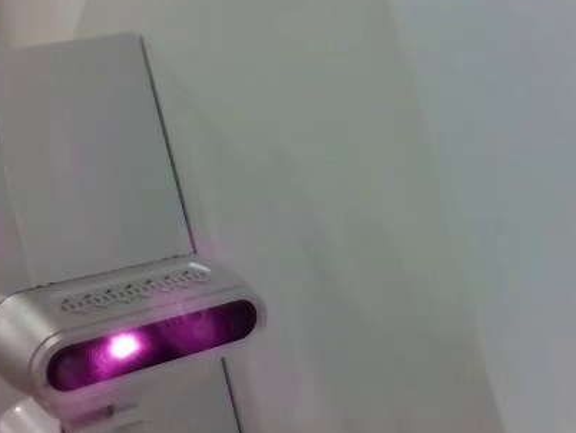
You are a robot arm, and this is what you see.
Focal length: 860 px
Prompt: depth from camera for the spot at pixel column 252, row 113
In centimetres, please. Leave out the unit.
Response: 132.7

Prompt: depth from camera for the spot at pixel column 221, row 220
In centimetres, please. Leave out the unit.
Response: 153.2

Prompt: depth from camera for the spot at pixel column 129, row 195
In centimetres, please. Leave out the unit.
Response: 163.4

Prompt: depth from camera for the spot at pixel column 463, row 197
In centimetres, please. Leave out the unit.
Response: 72.1

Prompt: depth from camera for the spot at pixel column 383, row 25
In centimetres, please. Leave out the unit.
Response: 97.5

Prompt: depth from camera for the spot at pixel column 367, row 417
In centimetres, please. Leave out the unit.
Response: 120.4

